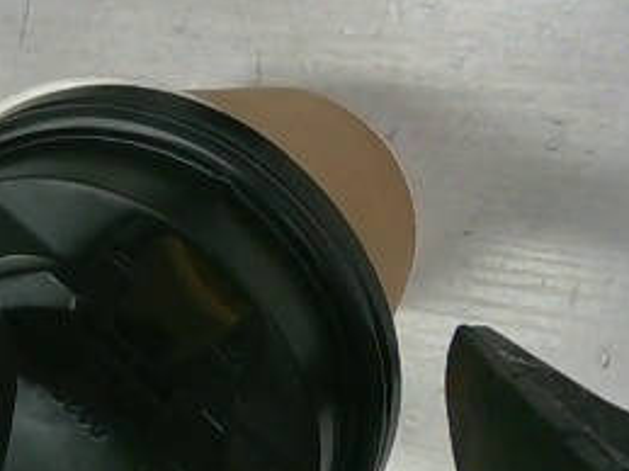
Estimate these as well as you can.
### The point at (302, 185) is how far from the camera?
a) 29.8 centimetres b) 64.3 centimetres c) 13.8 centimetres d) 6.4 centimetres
c) 13.8 centimetres

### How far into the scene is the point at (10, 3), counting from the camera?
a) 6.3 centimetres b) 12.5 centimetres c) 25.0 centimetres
c) 25.0 centimetres

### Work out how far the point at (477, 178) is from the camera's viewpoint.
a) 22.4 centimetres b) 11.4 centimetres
a) 22.4 centimetres

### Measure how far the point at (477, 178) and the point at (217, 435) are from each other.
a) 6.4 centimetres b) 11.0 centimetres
b) 11.0 centimetres

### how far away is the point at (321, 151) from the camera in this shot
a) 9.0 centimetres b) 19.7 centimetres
b) 19.7 centimetres

